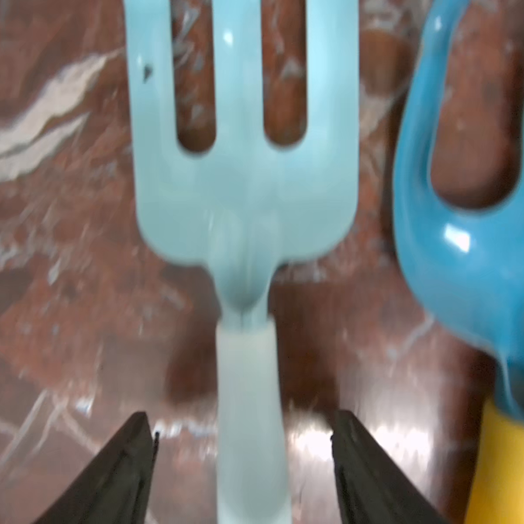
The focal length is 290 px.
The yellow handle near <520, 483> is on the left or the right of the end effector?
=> right
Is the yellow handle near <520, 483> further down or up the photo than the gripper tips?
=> down
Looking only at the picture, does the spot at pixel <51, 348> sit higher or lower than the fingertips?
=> higher
